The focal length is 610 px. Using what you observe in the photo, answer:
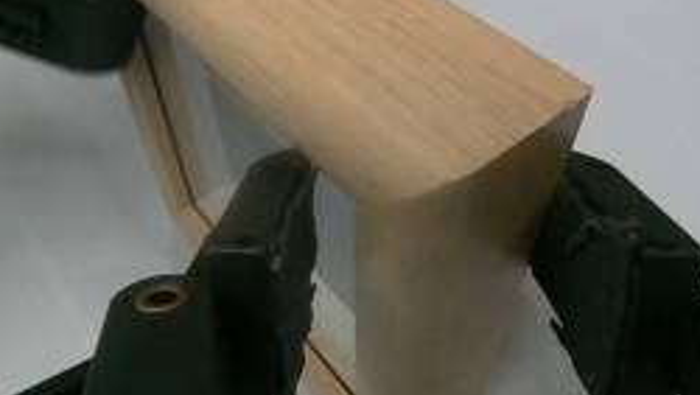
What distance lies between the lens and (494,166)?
71 millimetres

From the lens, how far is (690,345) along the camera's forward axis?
0.072 m

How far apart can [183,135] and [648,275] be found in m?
0.133

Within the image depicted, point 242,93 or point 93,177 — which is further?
point 93,177

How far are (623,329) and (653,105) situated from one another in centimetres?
18.8

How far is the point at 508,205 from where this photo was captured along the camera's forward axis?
82mm

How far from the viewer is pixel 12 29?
0.383 ft

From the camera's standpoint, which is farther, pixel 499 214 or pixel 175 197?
pixel 175 197

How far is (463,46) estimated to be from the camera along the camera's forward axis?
8.2cm

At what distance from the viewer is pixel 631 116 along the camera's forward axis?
0.758 feet

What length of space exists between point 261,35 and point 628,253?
0.056 metres

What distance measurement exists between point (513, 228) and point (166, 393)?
5.3 centimetres

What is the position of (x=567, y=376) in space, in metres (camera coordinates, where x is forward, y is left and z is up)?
(0.174, -0.062, -0.051)

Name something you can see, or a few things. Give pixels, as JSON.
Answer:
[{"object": "pale inner panel", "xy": [236, 133]}]

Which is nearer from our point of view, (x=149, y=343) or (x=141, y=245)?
(x=149, y=343)

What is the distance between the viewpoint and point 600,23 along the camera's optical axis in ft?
0.871

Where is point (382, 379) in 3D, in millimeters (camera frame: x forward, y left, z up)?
(102, -5, -30)

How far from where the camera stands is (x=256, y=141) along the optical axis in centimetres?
12.0
